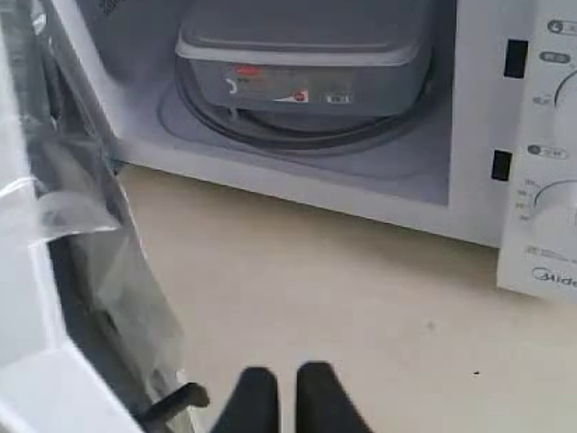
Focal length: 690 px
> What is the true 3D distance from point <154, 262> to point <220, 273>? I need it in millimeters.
58
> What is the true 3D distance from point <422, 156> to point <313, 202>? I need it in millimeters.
92
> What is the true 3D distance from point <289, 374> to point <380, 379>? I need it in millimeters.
364
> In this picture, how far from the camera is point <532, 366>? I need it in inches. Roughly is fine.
18
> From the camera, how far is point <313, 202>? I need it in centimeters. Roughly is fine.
55
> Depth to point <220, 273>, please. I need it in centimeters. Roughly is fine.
54
